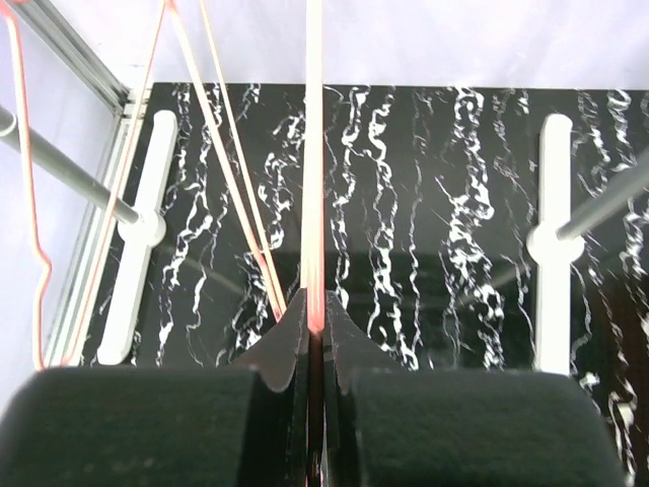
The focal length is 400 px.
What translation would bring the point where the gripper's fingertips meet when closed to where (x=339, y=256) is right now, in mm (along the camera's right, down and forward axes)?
(20, -7, 385)

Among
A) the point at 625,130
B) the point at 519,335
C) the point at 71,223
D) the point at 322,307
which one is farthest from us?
the point at 71,223

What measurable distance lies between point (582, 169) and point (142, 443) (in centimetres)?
64.3

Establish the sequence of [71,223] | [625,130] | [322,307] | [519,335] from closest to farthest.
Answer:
1. [322,307]
2. [519,335]
3. [625,130]
4. [71,223]

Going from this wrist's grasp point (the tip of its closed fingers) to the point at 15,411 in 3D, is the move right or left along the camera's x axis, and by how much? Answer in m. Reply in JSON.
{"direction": "left", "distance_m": 0.023}

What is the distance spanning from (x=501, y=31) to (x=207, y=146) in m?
0.438

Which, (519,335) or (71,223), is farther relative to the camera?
(71,223)

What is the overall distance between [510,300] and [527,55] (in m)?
0.334

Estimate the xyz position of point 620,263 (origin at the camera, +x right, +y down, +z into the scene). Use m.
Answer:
(0.376, 0.021, 0.499)

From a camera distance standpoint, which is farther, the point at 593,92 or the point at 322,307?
the point at 593,92

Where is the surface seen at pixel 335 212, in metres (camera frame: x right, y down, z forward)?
(0.013, -0.048, 0.554)

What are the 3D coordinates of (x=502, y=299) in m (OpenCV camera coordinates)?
(0.223, 0.067, 0.498)

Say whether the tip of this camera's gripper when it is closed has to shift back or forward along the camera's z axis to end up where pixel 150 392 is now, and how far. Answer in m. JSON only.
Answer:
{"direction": "back", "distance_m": 0.117}

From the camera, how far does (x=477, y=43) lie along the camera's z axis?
520 millimetres

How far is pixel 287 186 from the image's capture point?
573 mm

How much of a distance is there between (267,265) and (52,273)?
328 mm

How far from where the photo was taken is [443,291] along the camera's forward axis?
19.99 inches

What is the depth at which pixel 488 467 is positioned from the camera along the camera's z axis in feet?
0.095

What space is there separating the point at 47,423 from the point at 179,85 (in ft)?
2.337

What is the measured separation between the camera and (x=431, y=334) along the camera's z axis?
19.40 inches

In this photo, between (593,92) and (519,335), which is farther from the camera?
(593,92)

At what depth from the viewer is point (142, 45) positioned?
57.9 centimetres

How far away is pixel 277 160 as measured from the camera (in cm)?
58.8

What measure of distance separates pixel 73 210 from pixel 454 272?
1.891 ft

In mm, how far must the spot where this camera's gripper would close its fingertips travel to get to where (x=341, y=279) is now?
376

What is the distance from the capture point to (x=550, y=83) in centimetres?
57.9

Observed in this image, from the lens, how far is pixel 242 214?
0.555m
